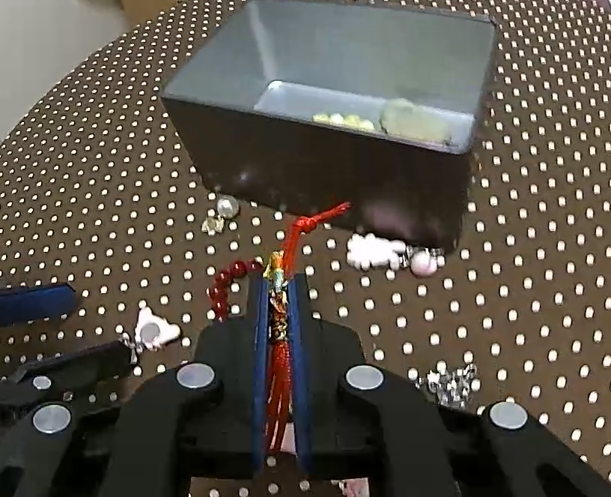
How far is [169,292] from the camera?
8.58 inches

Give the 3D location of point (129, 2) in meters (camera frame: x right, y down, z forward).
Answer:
(-0.454, -0.621, 1.003)

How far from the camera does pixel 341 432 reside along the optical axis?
0.241ft

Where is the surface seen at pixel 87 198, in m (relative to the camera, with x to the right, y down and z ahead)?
(-0.135, -0.028, 0.263)

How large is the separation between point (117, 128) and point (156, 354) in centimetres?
17.4

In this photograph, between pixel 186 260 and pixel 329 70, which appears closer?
pixel 186 260

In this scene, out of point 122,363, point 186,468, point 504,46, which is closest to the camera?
point 186,468

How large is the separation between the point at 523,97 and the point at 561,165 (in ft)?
0.183

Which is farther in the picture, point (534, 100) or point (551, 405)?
point (534, 100)

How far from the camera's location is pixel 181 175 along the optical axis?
0.259m

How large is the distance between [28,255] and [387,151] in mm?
219

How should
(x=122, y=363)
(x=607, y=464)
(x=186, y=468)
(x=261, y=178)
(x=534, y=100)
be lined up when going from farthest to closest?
(x=534, y=100), (x=261, y=178), (x=122, y=363), (x=607, y=464), (x=186, y=468)

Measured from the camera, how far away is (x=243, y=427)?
7.4 centimetres

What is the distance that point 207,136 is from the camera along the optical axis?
0.677ft

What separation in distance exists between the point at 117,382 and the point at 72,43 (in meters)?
1.021

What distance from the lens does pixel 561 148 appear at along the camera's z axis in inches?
8.77

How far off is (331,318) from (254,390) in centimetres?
11.9

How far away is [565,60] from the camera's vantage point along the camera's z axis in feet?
0.848

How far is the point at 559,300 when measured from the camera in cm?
18.3

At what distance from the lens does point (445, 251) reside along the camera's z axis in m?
0.201

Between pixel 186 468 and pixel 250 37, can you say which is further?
pixel 250 37

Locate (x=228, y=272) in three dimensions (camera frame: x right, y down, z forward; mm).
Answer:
(-36, 12, 215)

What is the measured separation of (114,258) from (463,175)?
18.0 centimetres
